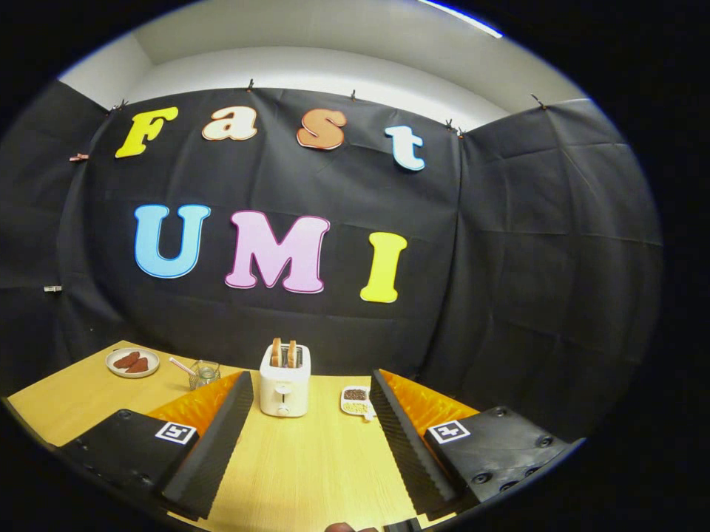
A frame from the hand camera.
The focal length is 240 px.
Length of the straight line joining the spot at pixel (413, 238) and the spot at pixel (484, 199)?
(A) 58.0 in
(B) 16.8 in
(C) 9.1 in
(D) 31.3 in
(B) 16.8 in
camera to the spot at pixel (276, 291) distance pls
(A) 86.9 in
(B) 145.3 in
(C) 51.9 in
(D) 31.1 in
(D) 31.1 in
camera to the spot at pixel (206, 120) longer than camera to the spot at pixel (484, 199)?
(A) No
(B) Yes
(A) No
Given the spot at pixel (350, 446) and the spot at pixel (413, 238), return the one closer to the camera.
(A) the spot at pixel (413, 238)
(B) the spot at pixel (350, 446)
(B) the spot at pixel (350, 446)
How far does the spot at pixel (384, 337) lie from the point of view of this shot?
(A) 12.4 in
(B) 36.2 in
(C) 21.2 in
(B) 36.2 in
